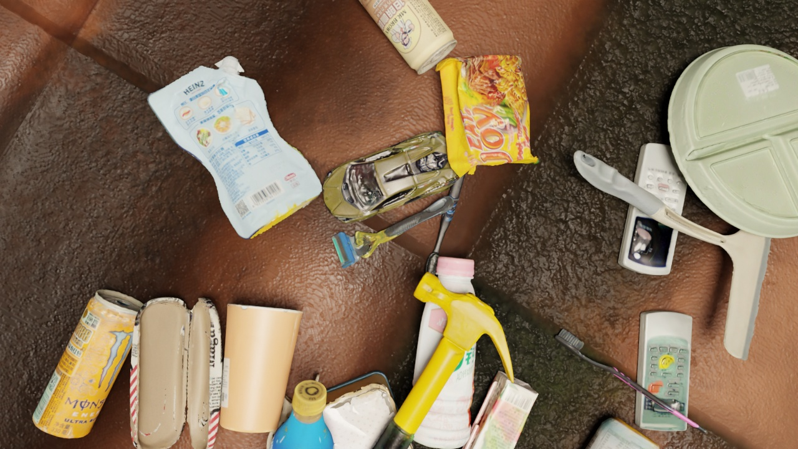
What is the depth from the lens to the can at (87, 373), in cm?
60.0
